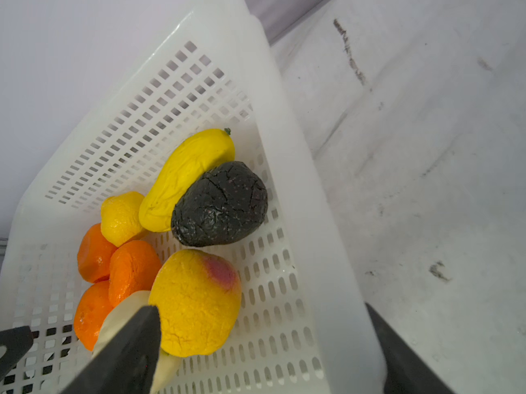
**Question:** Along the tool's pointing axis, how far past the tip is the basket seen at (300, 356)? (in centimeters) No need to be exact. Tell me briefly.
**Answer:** Roughly 4 centimeters.

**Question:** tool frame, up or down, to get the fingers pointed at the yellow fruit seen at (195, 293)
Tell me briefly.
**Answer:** You'd move down.

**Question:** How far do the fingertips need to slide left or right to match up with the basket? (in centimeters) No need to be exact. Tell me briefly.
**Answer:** I'd say 3 centimeters right.

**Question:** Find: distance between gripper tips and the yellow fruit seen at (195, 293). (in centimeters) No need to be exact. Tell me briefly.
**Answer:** Something like 9 centimeters.

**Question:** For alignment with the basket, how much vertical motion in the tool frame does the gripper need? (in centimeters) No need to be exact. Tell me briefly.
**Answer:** 9 centimeters down relative to the gripper axis.

